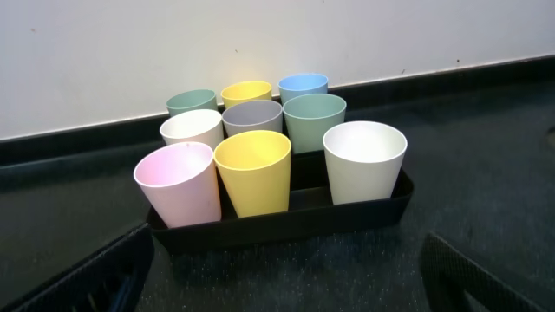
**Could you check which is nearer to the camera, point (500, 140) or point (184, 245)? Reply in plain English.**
The closer one is point (184, 245).

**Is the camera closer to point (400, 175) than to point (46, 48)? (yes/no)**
Yes.

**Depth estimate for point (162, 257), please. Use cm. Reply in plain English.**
Estimated at 29.3 centimetres.

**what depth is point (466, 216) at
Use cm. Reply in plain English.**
28.9 centimetres from the camera.

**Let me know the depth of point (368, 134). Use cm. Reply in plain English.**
I'd estimate 31.4 centimetres.

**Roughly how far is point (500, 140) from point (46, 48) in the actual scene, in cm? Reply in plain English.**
Around 72.4 centimetres, point to point.

